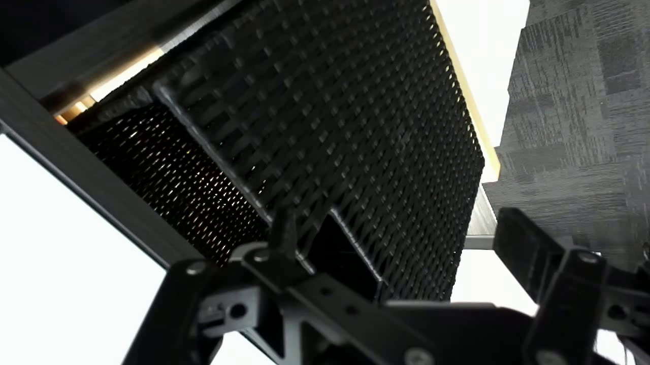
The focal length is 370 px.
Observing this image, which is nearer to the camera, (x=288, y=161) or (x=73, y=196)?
(x=73, y=196)

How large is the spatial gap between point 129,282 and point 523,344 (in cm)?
17.7

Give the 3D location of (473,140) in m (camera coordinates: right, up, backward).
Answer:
(0.182, 0.055, -0.465)

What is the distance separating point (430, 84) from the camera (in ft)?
1.23

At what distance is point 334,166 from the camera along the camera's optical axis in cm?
24.1

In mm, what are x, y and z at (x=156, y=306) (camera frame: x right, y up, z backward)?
(-42, -30, -92)

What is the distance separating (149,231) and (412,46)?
0.929 ft

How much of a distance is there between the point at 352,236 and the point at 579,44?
4.268 feet

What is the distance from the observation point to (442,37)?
1.337 ft

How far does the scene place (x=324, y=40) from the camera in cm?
24.6

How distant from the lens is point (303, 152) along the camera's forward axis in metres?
0.22

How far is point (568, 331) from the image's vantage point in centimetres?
7.8

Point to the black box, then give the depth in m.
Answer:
(355,132), 0.265 m

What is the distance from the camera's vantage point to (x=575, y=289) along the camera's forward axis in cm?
9.4

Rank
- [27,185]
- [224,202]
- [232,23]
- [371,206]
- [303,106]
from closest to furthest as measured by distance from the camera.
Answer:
[27,185], [232,23], [303,106], [371,206], [224,202]

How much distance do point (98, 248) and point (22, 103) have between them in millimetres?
69

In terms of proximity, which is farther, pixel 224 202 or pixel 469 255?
pixel 469 255

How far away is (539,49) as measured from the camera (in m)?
1.23
